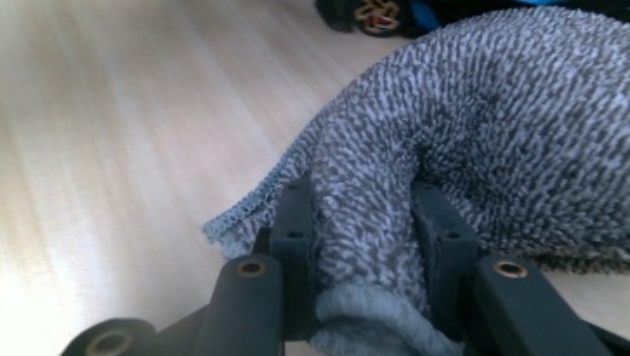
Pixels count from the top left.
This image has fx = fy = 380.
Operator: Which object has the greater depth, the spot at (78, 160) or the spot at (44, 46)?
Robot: In this photo, of the spot at (78, 160) and the spot at (44, 46), the more distant one is the spot at (44, 46).
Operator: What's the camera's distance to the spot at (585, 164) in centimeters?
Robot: The distance from the camera to the spot at (585, 164) is 7.6 cm.
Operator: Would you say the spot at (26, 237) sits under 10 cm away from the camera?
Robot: no
